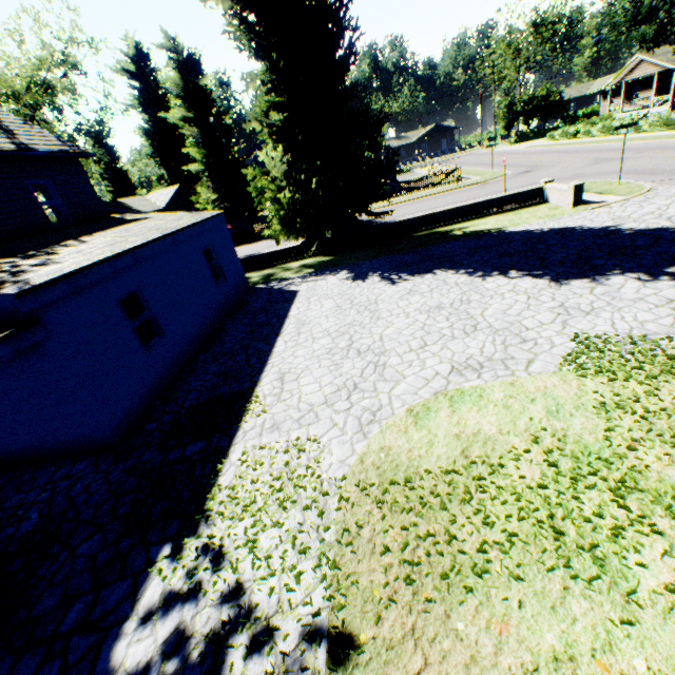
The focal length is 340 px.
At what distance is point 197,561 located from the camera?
4.41 m

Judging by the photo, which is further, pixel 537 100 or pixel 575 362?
pixel 537 100

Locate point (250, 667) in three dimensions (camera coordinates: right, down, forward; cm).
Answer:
(-85, 323, 330)

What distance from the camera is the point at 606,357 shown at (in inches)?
234

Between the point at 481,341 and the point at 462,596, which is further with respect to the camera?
the point at 481,341

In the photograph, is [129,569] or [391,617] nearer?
[391,617]

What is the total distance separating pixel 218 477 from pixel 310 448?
1.60 meters

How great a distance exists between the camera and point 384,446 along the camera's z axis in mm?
5363

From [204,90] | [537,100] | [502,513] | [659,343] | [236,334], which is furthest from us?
[537,100]

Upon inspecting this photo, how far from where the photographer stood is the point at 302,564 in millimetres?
4051

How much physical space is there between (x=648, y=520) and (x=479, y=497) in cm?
166

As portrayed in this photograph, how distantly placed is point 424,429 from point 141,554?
448 cm

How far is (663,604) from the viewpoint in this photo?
299 cm

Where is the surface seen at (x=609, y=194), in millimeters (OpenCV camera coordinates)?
(11888, -6256, 14773)

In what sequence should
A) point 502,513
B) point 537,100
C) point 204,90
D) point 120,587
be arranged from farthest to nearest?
point 537,100 > point 204,90 > point 120,587 > point 502,513

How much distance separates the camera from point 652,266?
27.6 ft

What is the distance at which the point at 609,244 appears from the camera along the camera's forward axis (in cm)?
1028

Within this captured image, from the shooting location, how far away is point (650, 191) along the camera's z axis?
13930mm

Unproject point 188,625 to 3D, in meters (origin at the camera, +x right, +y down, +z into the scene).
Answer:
(-1.66, 3.22, 3.76)

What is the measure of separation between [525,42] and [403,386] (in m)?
90.4

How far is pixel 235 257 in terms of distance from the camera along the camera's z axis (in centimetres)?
1518

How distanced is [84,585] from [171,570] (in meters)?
1.23

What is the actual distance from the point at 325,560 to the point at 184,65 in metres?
35.1
